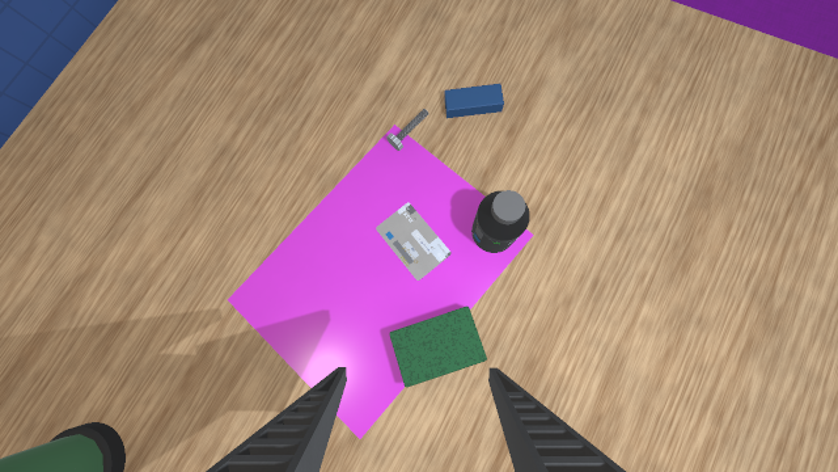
On which side, left or right, of the fingers is the sponge at x=437, y=346? right
Where's the bottle relative to you, gripper frame, all three ways? I need it in centimetres. Digits only. Positive means left and up and forward. -7.8, 4.9, 18.7
Find the gripper displacement, left-right and up-down in the camera view, that aligns it with the block at x=473, y=100. I need it in centimetres. Digits only. Use signs: + is left and up. -7.0, 18.9
For the fingertips to meet the bolt, what sideways, vertical and forward/back shift is required? I need it in centimetres. Digits only. Count left and up and forward as positive. 1.5, 15.1, 32.5
Measure how far the point at x=449, y=114 sits above or below the gripper's centerline in the wrist view. I need it in centimetres. Digits only. Use signs: + is up. 17.3
How far from the tips of my gripper is the card? I need it in centimetres. Digits only. 28.8
How much space is there between your fingertips and the point at x=591, y=261? I need it in centimetres. Digits only. 33.6
